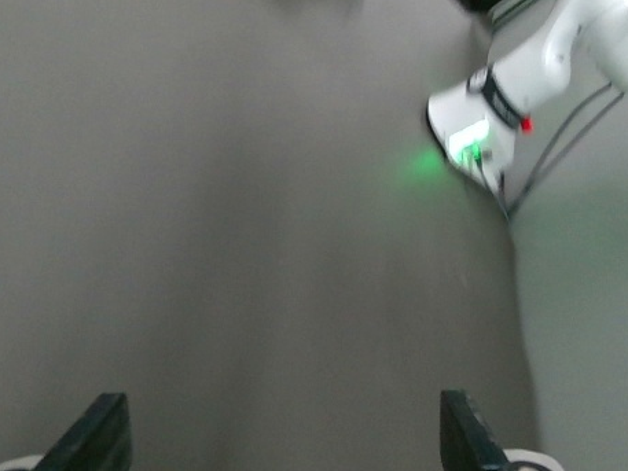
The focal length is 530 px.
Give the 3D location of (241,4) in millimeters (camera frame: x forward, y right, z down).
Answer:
(751, -104, -329)

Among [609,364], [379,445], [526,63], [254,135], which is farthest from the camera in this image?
[526,63]

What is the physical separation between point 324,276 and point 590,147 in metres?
0.68

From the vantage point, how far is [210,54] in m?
0.66

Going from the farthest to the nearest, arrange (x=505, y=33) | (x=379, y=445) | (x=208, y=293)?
1. (x=505, y=33)
2. (x=379, y=445)
3. (x=208, y=293)

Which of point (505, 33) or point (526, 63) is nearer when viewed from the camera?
point (526, 63)

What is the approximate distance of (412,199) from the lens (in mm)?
843

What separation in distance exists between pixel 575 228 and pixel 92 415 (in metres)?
0.96

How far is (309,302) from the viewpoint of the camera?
589 mm

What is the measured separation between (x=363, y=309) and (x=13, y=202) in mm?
391

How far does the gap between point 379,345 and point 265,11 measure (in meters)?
0.51

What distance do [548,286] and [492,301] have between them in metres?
0.12

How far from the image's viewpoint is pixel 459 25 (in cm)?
143.7

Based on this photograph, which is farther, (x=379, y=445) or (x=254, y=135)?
(x=254, y=135)

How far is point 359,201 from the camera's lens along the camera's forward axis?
0.74m

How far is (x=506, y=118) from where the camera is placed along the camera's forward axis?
3.076 ft

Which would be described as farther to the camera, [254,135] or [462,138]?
[462,138]

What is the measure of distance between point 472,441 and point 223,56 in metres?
0.63

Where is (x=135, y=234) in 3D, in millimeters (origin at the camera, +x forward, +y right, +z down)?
(477, -159, -1)

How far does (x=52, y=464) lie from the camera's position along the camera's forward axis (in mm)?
117

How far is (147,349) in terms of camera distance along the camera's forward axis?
0.44m

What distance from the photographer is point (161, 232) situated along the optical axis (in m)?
0.50

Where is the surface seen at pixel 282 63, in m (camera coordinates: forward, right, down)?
(0.758, -0.045, -0.246)
